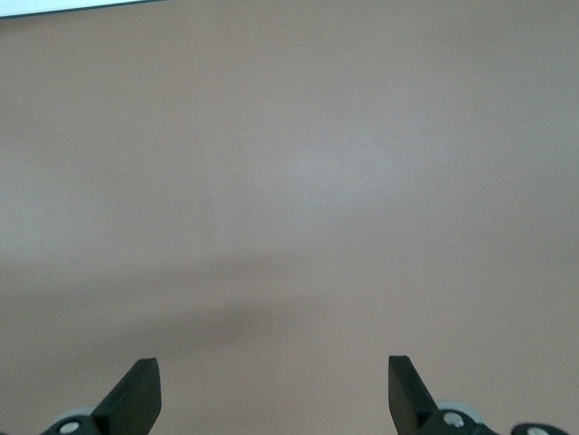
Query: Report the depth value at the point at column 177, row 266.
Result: 59.9 centimeters.
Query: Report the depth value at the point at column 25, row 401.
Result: 60.1 centimeters.
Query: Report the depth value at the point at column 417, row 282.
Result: 60.0 centimeters.
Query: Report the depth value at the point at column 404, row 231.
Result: 59.8 centimeters.
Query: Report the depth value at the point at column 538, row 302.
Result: 60.1 centimeters.
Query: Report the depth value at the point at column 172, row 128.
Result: 59.2 centimeters.
